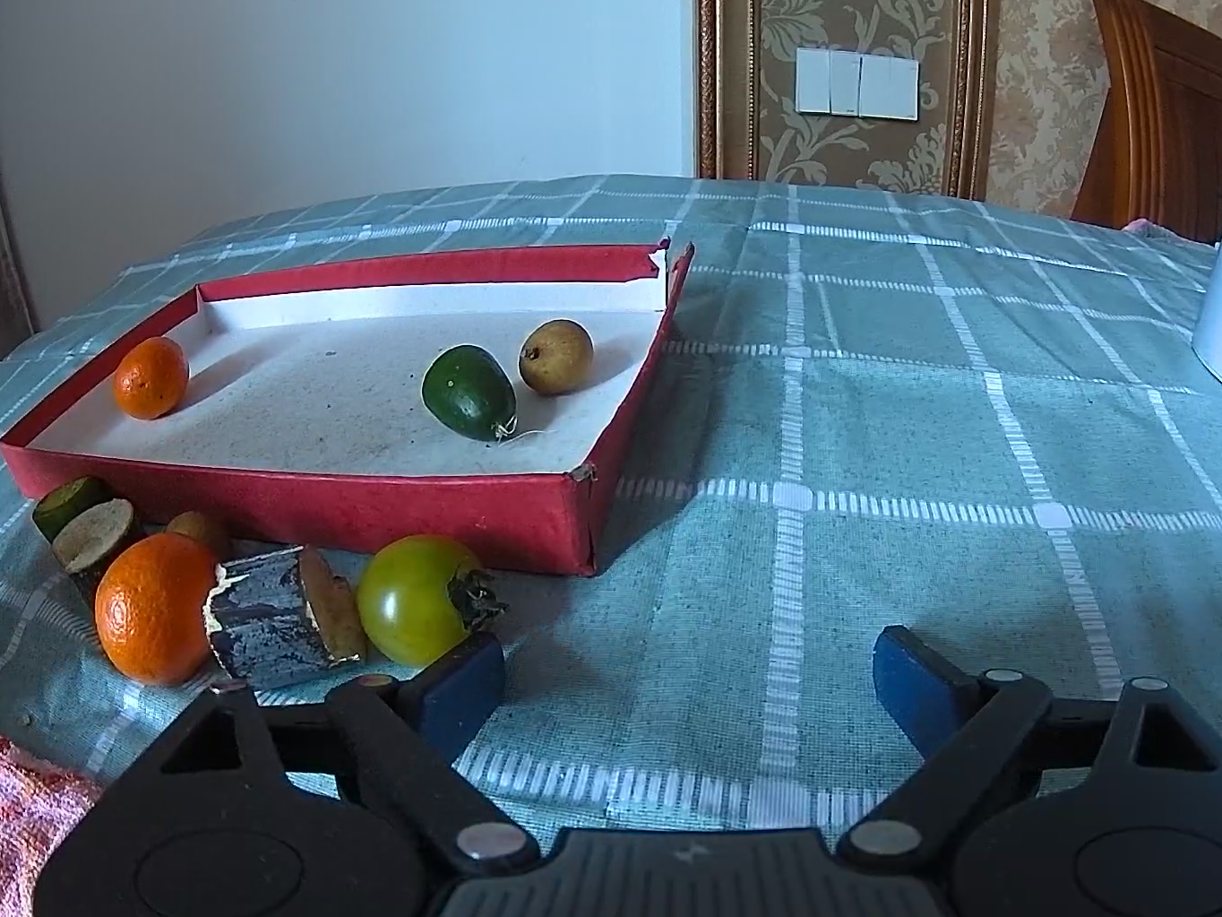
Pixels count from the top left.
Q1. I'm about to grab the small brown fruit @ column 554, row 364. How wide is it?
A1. Width-wise, the small brown fruit @ column 554, row 364 comes in at 2.9 cm.

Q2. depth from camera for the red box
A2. The depth of the red box is 25.8 cm.

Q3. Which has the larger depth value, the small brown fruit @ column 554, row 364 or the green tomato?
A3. Of the small brown fruit @ column 554, row 364 and the green tomato, the one sitting further away is the small brown fruit.

